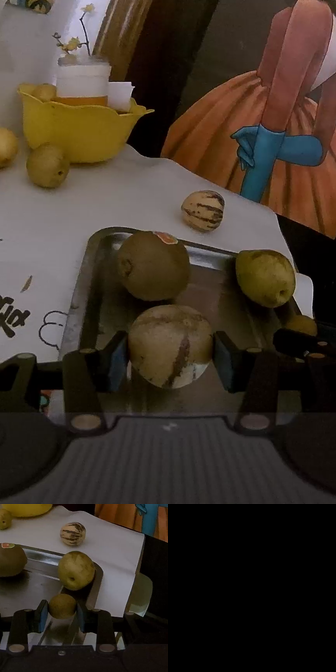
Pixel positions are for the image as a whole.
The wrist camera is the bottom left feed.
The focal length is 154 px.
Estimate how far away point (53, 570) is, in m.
0.251
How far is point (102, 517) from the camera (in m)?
0.699
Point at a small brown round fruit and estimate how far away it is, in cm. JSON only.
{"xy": [62, 605], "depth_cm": 13.2}
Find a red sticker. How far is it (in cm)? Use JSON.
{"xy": [7, 545], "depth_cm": 22.1}
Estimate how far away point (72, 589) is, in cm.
19.5
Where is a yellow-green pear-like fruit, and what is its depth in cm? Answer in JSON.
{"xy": [76, 571], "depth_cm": 18.6}
